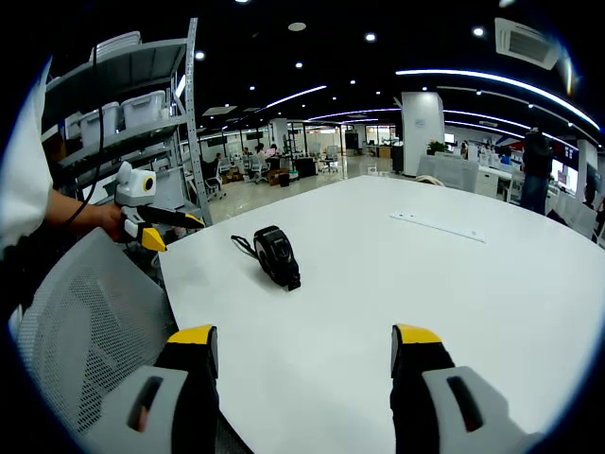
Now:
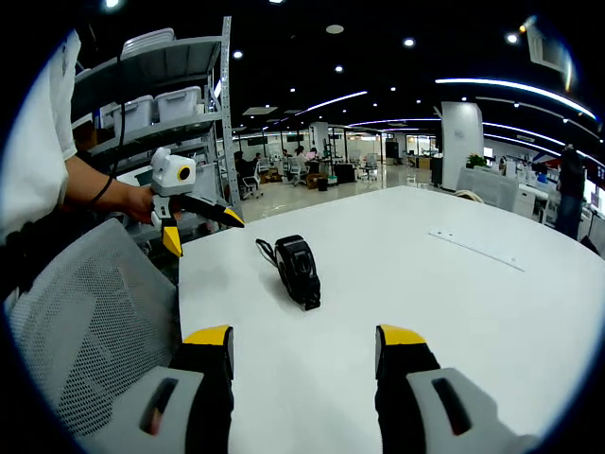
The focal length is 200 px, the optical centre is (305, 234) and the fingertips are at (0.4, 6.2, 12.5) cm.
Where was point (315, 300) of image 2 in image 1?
[296, 280]
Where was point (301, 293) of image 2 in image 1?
[282, 277]
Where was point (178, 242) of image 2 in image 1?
[160, 240]
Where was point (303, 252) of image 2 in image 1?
[281, 239]
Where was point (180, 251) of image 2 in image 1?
[163, 246]
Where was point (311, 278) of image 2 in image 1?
[290, 262]
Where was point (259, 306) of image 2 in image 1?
[245, 293]
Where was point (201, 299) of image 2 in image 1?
[189, 294]
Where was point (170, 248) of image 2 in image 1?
[152, 246]
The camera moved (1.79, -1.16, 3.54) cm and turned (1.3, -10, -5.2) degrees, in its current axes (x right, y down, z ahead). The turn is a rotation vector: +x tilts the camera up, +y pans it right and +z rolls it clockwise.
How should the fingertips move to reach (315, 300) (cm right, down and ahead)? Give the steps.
In image 1: (296, 280)
Lens distortion: too large to triangulate
Depth by eye ≈ 27.6 cm
Right of the camera ≈ 1.5 cm
Down from the camera ≈ 9.4 cm
Offset = (right, down, depth) - fingertips = (1.5, 9.4, 27.6) - (0.4, 6.2, 12.5) = (1.1, 3.2, 15.1) cm
Between the fingers? no
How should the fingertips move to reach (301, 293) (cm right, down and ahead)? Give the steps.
In image 1: (282, 277)
Lens distortion: too large to triangulate
Depth by eye ≈ 27.6 cm
Right of the camera ≈ -0.6 cm
Down from the camera ≈ 8.4 cm
Offset = (right, down, depth) - fingertips = (-0.6, 8.4, 27.6) - (0.4, 6.2, 12.5) = (-1.0, 2.2, 15.1) cm
Between the fingers? no
